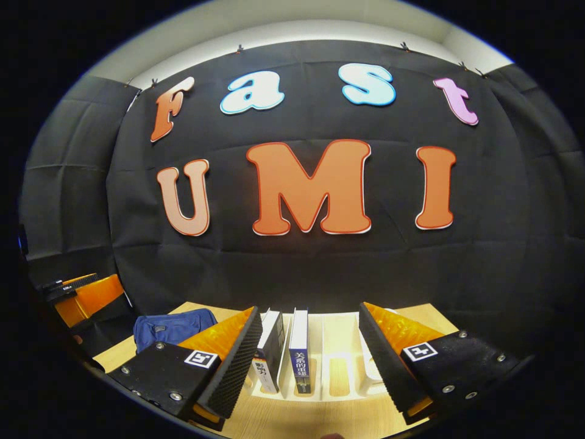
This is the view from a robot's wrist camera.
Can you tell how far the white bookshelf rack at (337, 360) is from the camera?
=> It's about 0.41 meters away.
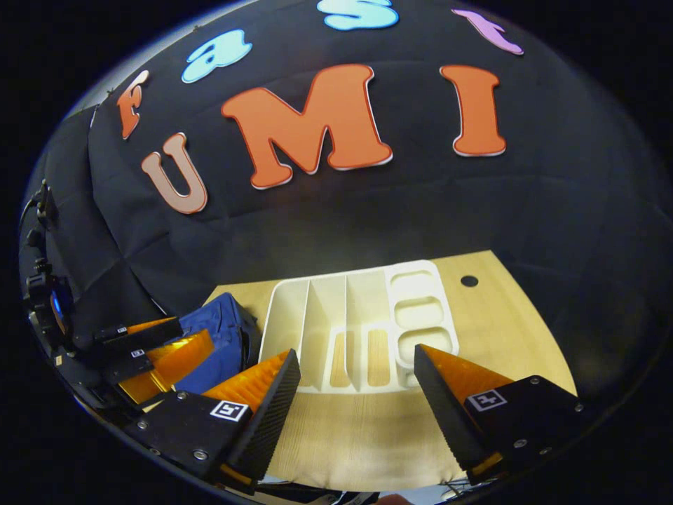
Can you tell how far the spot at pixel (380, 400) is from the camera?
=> It's about 0.35 meters away.
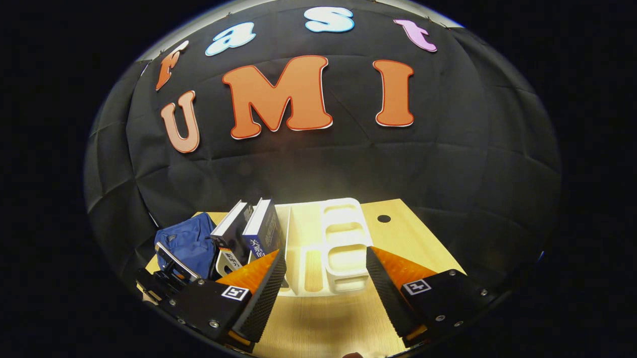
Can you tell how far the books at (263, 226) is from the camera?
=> It's about 0.29 meters away.
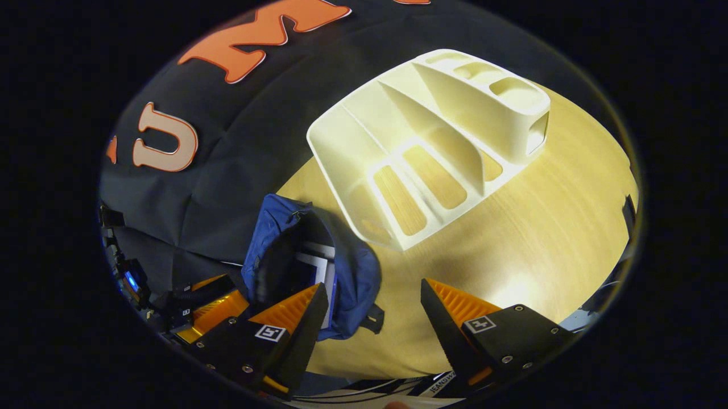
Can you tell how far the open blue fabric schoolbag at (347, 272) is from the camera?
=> It's about 0.28 meters away.
